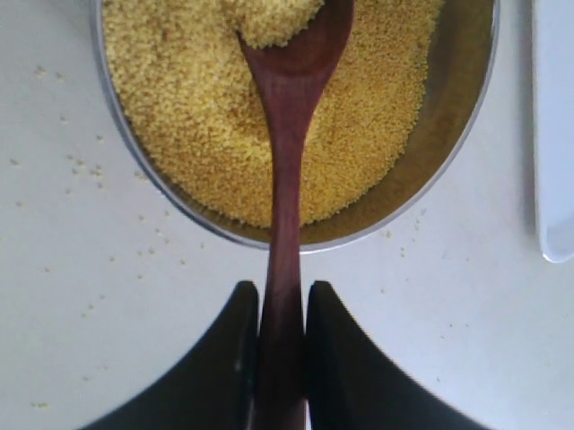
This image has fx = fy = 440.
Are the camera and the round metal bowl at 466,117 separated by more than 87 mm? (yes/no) Yes.
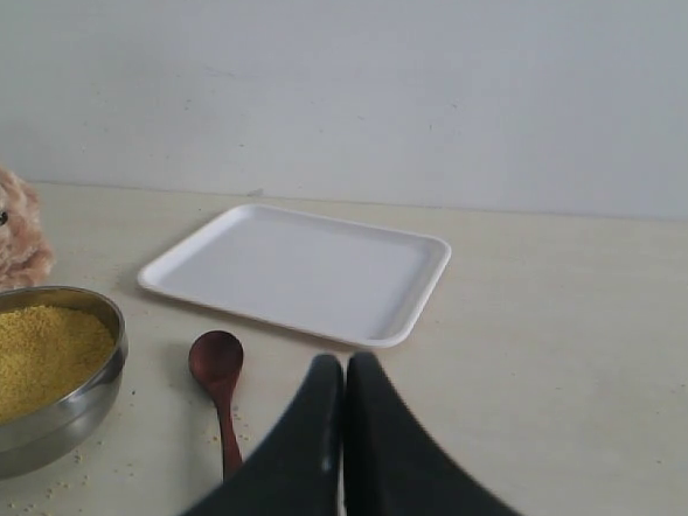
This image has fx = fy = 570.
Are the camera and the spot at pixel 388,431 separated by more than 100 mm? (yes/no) No.
